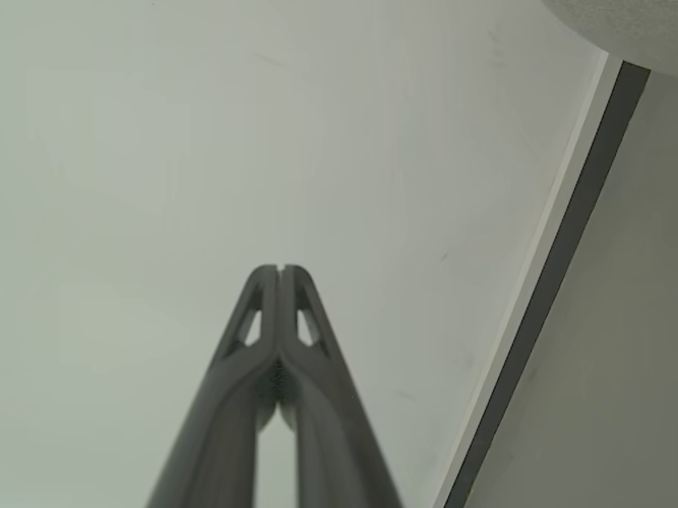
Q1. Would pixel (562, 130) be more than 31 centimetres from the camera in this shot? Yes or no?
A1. yes

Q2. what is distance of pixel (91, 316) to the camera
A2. 71.6 centimetres

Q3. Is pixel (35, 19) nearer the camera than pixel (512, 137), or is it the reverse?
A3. pixel (35, 19)

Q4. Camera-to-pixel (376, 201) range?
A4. 69.3 centimetres

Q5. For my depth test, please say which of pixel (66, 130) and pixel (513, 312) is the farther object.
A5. pixel (513, 312)

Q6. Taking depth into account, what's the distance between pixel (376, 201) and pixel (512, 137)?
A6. 19.5 centimetres

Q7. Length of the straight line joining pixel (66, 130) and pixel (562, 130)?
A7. 63.7 centimetres

